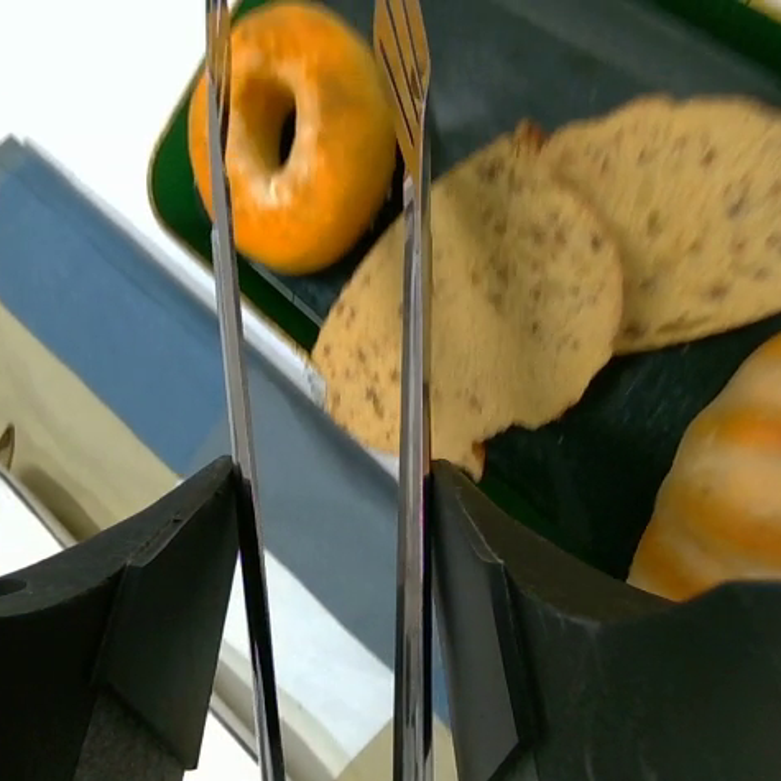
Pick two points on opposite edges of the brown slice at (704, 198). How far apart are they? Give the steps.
Actual size ≈ 7.3 cm
Opposite edges: (666, 97), (750, 320)
Size in pixels = √((750 - 666)² + (320 - 97)²) = 238 px
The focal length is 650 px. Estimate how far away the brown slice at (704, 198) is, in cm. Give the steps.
Distance = focal length × actual size / size in pixels = 650 × 7.3 / 238 = 19.9 cm
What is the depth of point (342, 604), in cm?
27.2
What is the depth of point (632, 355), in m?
0.220
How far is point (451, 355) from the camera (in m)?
0.209
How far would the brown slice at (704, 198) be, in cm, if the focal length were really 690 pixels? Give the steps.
Distance = focal length × actual size / size in pixels = 690 × 7.3 / 238 = 21.2 cm
